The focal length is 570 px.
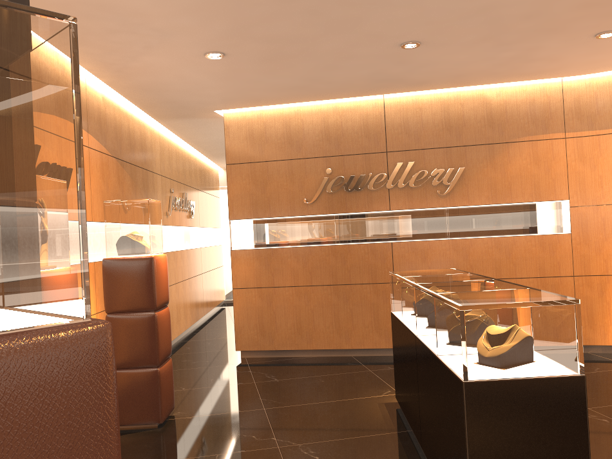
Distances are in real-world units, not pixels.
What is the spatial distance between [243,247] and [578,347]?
5.30 meters

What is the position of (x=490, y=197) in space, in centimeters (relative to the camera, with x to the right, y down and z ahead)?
(228, -39, 702)

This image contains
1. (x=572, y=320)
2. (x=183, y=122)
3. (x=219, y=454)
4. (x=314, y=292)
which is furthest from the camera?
(x=183, y=122)

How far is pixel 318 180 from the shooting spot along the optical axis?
743cm

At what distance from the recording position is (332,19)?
14.9 feet

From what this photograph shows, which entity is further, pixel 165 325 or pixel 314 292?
pixel 314 292

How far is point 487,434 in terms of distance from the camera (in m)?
2.81

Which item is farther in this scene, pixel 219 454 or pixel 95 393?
pixel 219 454

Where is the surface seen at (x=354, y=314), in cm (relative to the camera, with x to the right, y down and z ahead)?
(63, 109, 735)

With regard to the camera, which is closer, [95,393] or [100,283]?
[95,393]

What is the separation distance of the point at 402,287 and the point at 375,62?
2469 mm

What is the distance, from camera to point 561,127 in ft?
22.5

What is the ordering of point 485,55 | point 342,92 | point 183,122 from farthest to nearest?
point 183,122, point 342,92, point 485,55

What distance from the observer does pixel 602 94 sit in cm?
671

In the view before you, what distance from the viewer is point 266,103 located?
7323 mm

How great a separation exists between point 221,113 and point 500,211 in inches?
154

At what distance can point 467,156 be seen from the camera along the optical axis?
7.07 metres

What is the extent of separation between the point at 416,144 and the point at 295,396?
3.44 meters

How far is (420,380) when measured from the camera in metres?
3.96

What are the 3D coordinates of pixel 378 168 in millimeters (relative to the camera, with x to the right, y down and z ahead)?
(925, -778, 7279)

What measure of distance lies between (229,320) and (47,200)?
10.6 m

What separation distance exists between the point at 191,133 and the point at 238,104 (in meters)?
2.08

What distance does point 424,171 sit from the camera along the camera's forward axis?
713cm
